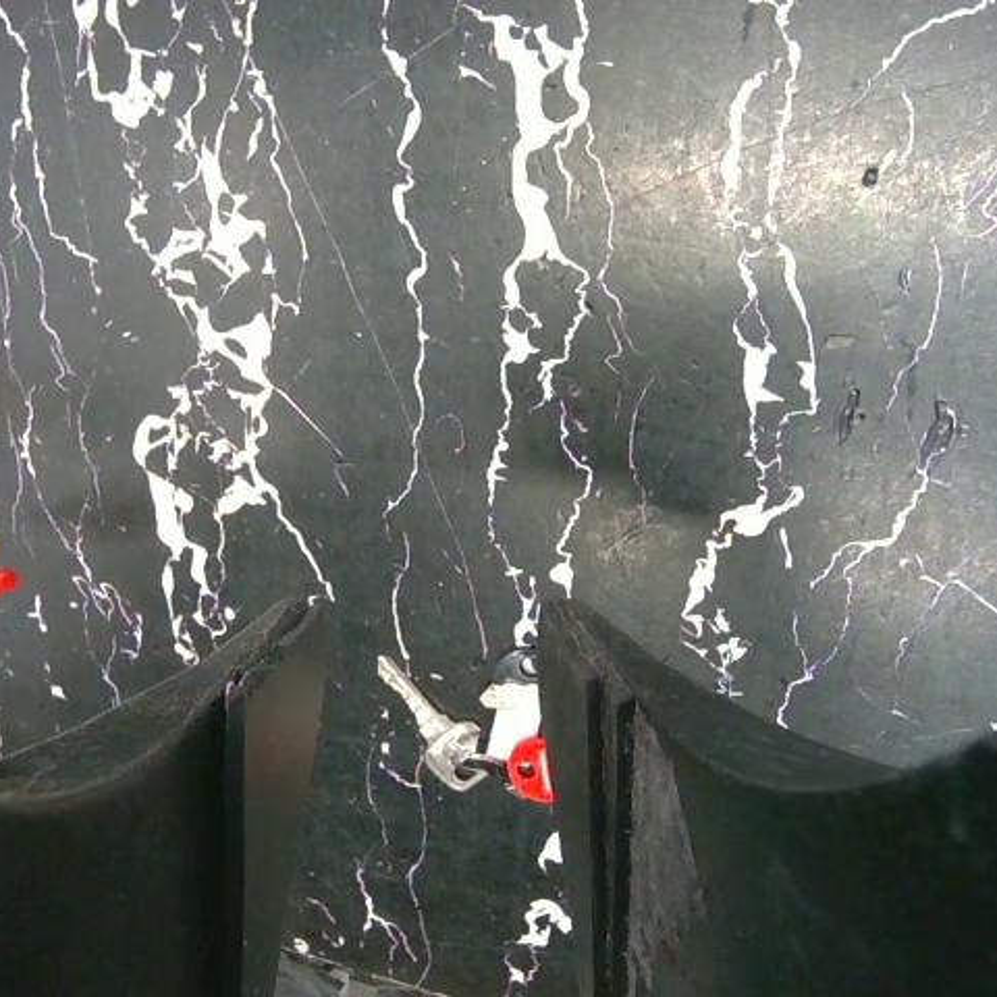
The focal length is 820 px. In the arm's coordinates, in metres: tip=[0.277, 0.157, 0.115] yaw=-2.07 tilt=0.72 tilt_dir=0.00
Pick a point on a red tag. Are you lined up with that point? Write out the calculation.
Red tag: pixel (526, 777)
Going straight down, the gripper lands at: (544, 480)
Gap right in the image ≈ -0.001 m
Gap up in the image ≈ -0.098 m
Image right, in the arm's axes = (cos(yaw), sin(yaw)) = (cos(-2.07), sin(-2.07)) = (-0.479, -0.878)
Image up, in the arm's axes = (-sin(yaw), cos(yaw)) = (0.878, -0.479)
Move = gap right · image right + gap up · image up = -0.001 · (-0.479, -0.878) + (-0.098) · (0.878, -0.479) = (-0.086, 0.048) m
Goal = tip + move = (0.277, 0.157) + (-0.086, 0.048) = (0.191, 0.205) m
Length of the move = √((-0.086)² + 0.048²) = 0.098 m
Lined up (within 0.02 m)? 0.098 ≥ 0.02, so no
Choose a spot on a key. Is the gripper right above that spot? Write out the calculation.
Key: pixel (449, 738)
Going straight down, the gripper lands at: (544, 480)
Gap right in the image ≈ -0.029 m
Gap up in the image ≈ -0.092 m
Image right, in the arm's axes = (cos(yaw), sin(yaw)) = (cos(-2.07), sin(-2.07)) = (-0.479, -0.878)
Image up, in the arm's axes = (-sin(yaw), cos(yaw)) = (0.878, -0.479)
Move = gap right · image right + gap up · image up = -0.029 · (-0.479, -0.878) + (-0.092) · (0.878, -0.479) = (-0.067, 0.070) m
Goal = tip + move = (0.277, 0.157) + (-0.067, 0.070) = (0.210, 0.227) m
Length of the move = √((-0.067)² + 0.070²) = 0.097 m
Lined up (within 0.02 m)? 0.097 ≥ 0.02, so no
